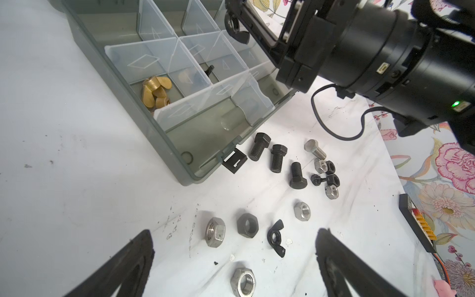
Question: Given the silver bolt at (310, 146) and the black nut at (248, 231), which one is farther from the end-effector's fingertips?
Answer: silver bolt

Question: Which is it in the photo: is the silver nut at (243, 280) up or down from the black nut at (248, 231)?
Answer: down

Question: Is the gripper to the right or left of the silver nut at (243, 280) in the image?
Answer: left

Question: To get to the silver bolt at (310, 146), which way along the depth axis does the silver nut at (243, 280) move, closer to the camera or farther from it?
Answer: farther

